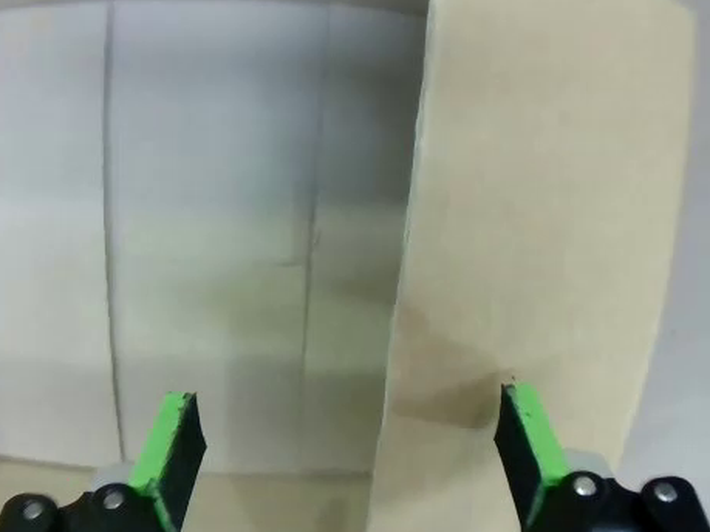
**Taking depth into account, what's the distance between the spot at pixel [430, 124] and the spot at pixel [444, 208]?**
About 0.020 m.

**What is the direct line distance between the spot at pixel [238, 215] and the spot at pixel [440, 449]?**
roughly 0.153 m

**Report the depth value at the spot at pixel [260, 480].**
Maybe 0.296 m.

**How far away from the viewer does the spot at pixel [440, 449] sit?**
Approximately 0.149 m.

